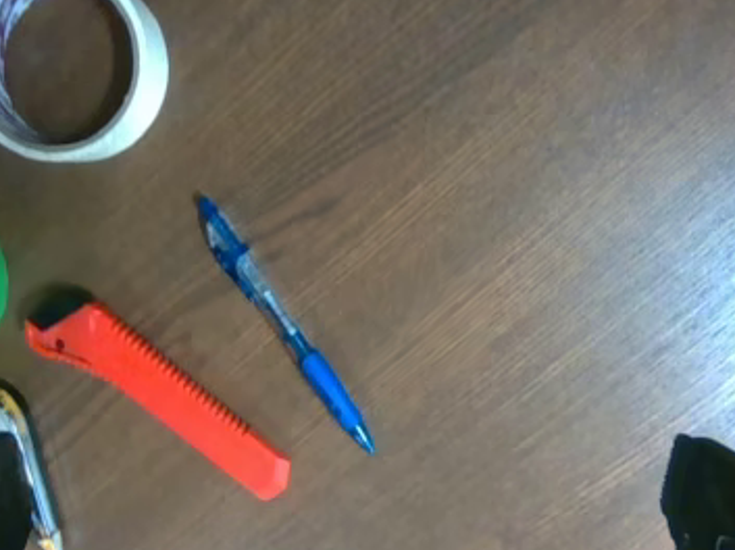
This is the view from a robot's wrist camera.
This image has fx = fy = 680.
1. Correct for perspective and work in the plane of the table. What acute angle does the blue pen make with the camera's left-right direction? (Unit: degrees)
55
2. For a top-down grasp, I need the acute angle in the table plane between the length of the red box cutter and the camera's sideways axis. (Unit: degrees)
34
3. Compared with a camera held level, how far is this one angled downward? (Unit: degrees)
80
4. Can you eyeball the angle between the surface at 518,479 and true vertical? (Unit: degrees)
90
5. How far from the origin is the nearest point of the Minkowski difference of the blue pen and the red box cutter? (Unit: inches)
1.3
